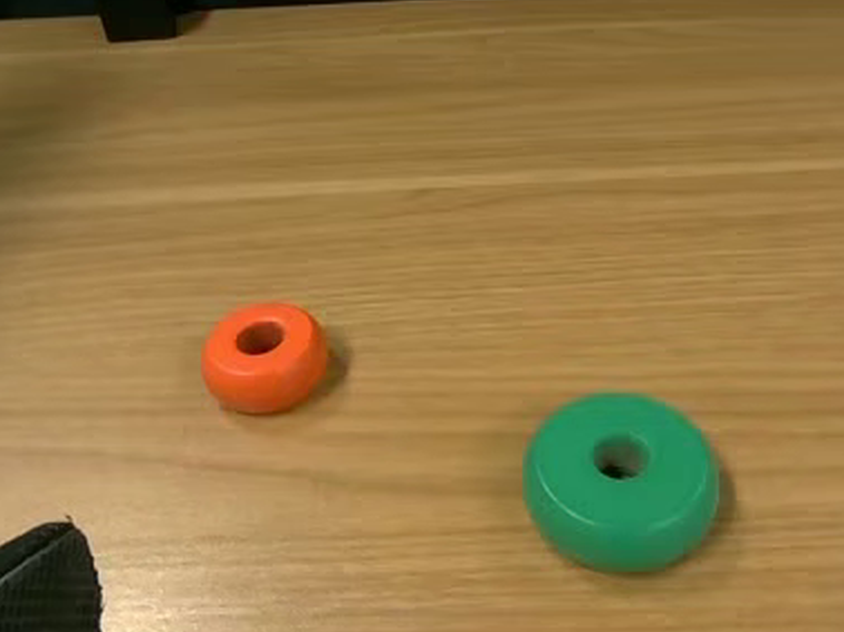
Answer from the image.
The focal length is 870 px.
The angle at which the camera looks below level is 41°.
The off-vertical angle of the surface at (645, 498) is 88°.
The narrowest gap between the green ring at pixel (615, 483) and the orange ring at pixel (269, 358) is 8.2 centimetres.
